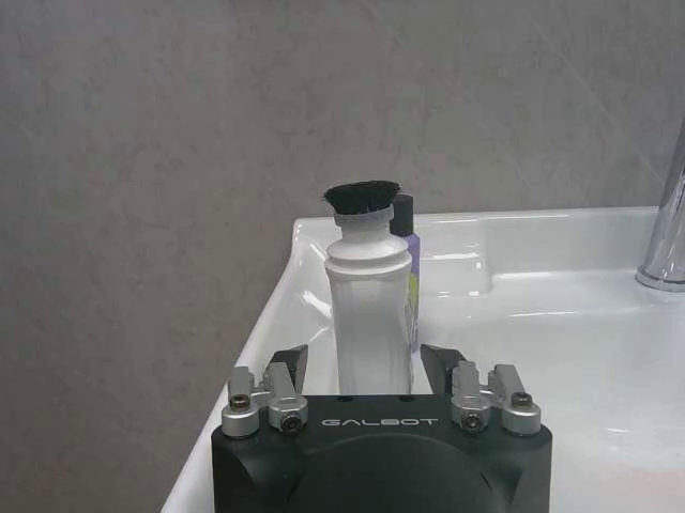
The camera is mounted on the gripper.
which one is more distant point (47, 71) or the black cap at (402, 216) Point (47, 71) lies farther out.
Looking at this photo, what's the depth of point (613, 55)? About 43.7 centimetres.
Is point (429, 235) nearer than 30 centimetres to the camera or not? No
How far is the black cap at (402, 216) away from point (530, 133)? I'd say 25.5 centimetres.
